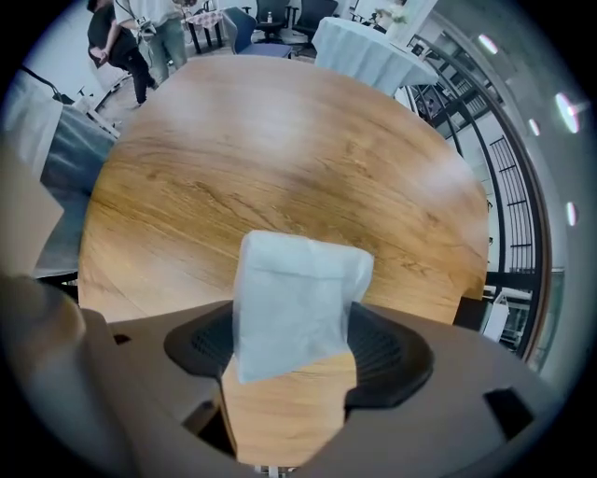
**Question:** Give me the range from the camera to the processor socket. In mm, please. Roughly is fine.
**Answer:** I don't see any processor socket in this image.

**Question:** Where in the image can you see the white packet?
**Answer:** (291, 289)

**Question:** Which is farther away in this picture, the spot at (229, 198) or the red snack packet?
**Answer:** I can't spot any red snack packet.

